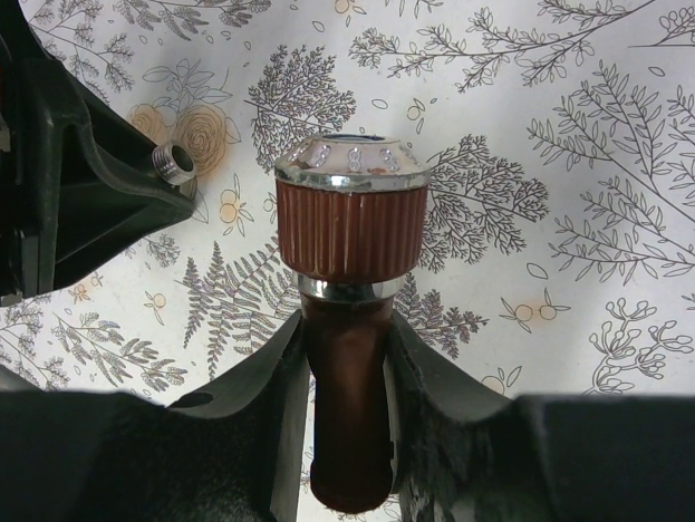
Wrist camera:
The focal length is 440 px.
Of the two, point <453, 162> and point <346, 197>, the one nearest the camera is point <346, 197>.
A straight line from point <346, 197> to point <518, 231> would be 11 centimeters long.
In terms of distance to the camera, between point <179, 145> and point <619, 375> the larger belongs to point <179, 145>.
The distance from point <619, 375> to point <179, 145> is 21 centimeters.
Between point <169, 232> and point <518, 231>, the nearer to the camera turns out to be point <518, 231>.
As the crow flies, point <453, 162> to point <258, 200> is 10 centimeters.
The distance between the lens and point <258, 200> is 22 centimeters.
